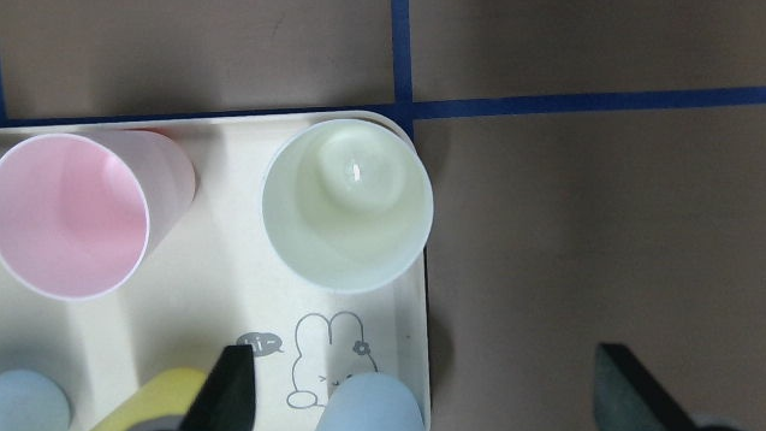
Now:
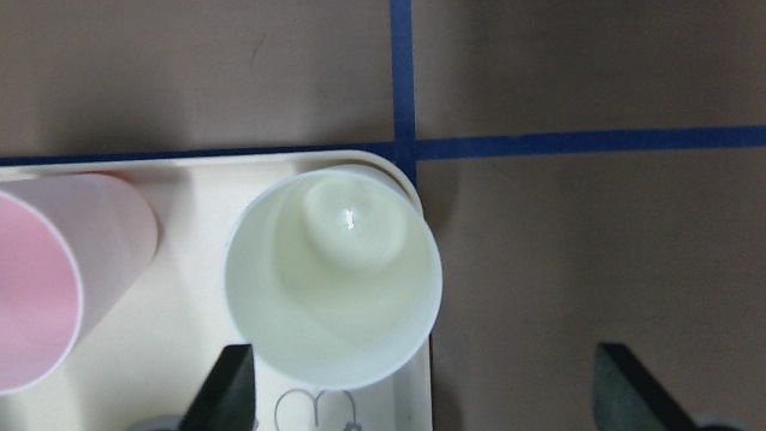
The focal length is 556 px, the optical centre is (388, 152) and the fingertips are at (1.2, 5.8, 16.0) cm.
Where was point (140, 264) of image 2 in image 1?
[183, 206]
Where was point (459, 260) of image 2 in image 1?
[451, 204]
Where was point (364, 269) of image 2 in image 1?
[370, 210]
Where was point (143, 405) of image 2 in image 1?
[184, 327]
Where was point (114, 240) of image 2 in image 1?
[164, 183]
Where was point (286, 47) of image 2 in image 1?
[302, 24]
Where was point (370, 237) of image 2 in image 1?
[375, 184]
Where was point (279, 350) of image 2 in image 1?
[304, 266]
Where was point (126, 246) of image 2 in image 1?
[174, 188]
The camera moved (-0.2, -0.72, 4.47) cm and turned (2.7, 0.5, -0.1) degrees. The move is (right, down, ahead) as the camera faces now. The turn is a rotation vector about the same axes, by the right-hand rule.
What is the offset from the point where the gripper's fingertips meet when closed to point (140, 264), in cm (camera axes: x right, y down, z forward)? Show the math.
Same point in image 1: (183, 206)
Lens distortion: small
Without the rotation = (183, 206) rotated by (-2.7, -0.5, 0.1) degrees = (176, 232)
Parallax in x = 176 - 140 = 36 px
Pixels from centre = 176 - 388 = -212 px
Depth = (focal length * move right - pixels from centre * move ahead) / parallax = (556 * (-0.2) - (-212) * 4.47) / 36 = (-111.2 - (-947.64)) / 36 = 836.44 / 36 = 23.2 cm
Right of the camera = (x - centre x) * depth / focal length = (140 - 388) * 23.2 / 556 = -10.3 cm
Down from the camera = (y - centre y) * depth / focal length = (264 - 152) * 23.2 / 556 = 4.7 cm
Offset = (right, down, depth) - fingertips = (-10.3, 4.7, 23.2) - (1.2, 5.8, 16.0) = (-11.5, -1.1, 7.2) cm
Is that point where the fingertips would close? no
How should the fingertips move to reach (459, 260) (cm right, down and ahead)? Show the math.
Same point in image 1: (451, 204)
Lens distortion: small
Without the rotation = (451, 204) rotated by (-2.7, -0.5, 0.1) degrees = (446, 231)
Parallax in y = 231 - 260 = -29 px
Pixels from centre = 231 - 152 = 79 px
Depth = (focal length * move down - pixels from centre * move ahead) / parallax = (556 * (-0.72) - 79 * 4.47) / (-29) = (-400.32 - 353.13) / (-29) = -753.45 / (-29) = 26.0 cm
Right of the camera = (x - centre x) * depth / focal length = (459 - 388) * 26.0 / 556 = 3.3 cm
Down from the camera = (y - centre y) * depth / focal length = (260 - 152) * 26.0 / 556 = 5.1 cm
Offset = (right, down, depth) - fingertips = (3.3, 5.1, 26.0) - (1.2, 5.8, 16.0) = (2.1, -0.7, 10.0) cm
Is that point where the fingertips would close? no
